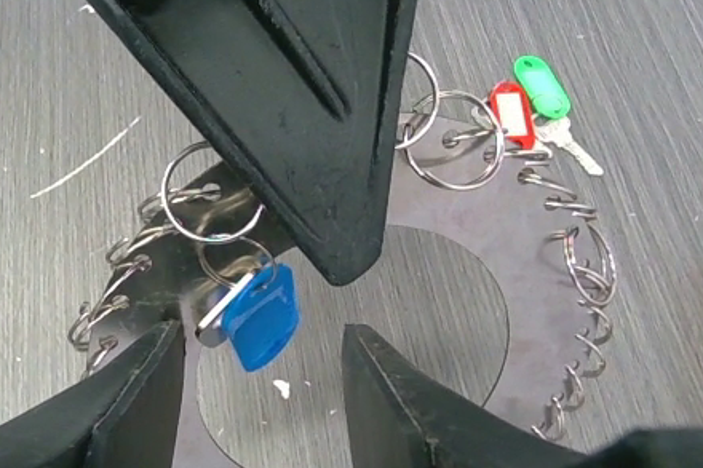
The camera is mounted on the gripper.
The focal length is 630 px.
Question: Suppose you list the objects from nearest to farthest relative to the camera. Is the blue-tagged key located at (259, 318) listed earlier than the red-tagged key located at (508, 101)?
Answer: yes

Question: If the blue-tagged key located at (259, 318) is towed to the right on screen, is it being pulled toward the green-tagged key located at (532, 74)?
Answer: yes

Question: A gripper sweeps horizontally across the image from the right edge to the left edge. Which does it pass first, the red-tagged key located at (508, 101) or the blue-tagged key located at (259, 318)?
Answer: the red-tagged key

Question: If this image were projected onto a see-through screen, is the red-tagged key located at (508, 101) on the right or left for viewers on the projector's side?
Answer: right

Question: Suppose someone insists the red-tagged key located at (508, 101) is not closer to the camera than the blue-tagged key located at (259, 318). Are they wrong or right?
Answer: right

